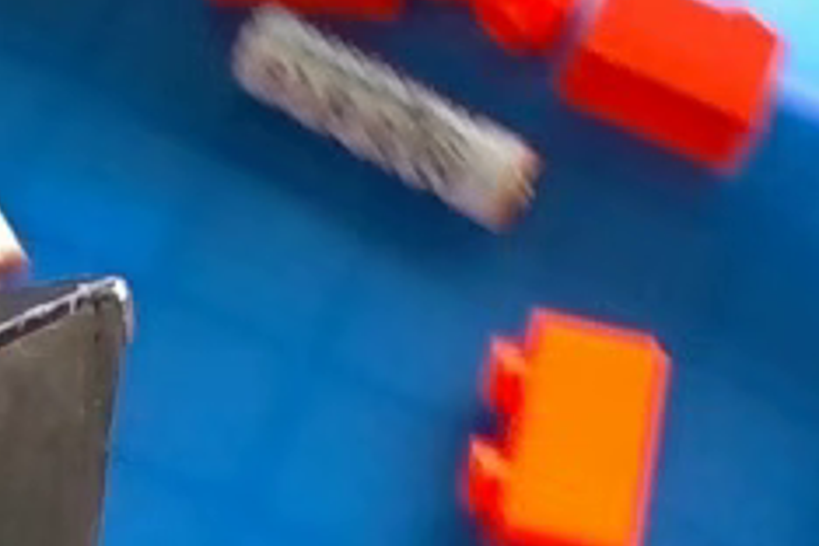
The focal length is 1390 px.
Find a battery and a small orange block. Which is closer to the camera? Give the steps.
Battery: at (334, 89), depth ≈ 20.9 cm
Small orange block: at (558, 491), depth ≈ 18.9 cm
Comparison: 18.9 < 20.9
Closer: small orange block
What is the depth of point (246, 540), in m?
0.193
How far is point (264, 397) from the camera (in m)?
0.201
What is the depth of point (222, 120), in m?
0.216
